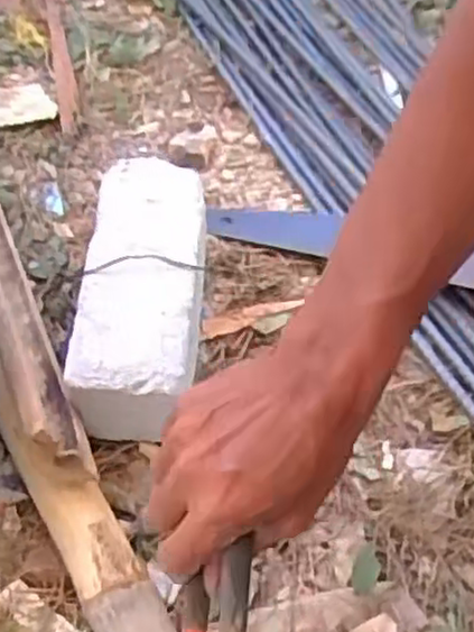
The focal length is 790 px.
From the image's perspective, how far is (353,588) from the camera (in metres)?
0.619

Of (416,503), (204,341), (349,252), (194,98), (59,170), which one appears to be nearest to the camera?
(349,252)

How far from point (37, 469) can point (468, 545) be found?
35.4cm

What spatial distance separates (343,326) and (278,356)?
4.2 cm

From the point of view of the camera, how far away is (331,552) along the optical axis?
64.4 centimetres

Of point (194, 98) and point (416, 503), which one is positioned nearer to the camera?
point (416, 503)

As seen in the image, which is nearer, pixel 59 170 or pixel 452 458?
pixel 452 458

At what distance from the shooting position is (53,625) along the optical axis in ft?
1.992

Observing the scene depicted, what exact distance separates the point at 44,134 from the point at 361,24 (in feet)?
1.489

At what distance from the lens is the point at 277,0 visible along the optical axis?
3.590 feet

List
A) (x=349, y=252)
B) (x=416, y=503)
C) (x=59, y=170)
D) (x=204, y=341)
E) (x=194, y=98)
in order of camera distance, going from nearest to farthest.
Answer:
(x=349, y=252) → (x=416, y=503) → (x=204, y=341) → (x=59, y=170) → (x=194, y=98)

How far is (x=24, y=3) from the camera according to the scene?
1061 mm

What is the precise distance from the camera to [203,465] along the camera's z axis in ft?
1.351

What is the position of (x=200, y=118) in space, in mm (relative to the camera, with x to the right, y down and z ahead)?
(-47, -241, 985)

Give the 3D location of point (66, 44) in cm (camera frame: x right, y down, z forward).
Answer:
(-22.1, -34.9, 103.1)

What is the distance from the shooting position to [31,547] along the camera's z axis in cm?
64.6

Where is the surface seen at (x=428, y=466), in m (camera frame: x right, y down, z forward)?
(0.162, 0.128, 0.670)

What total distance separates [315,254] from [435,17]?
0.483 metres

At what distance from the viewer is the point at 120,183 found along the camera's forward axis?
2.496ft

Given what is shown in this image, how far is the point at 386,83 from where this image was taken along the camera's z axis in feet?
3.232

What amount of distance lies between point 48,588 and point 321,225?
17.72 inches

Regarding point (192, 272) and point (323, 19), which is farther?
point (323, 19)

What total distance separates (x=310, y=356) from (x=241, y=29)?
748 mm
